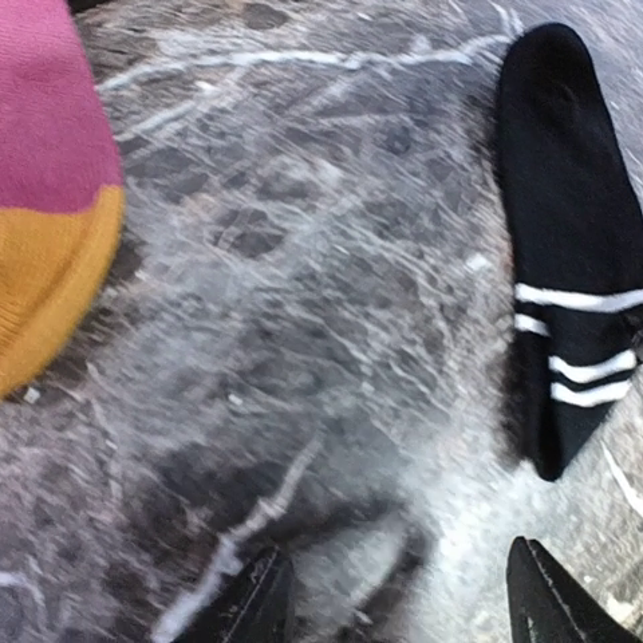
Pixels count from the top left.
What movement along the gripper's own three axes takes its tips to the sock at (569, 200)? right by 2.5 inches; up by 2.6 inches; forward by 3.9 inches
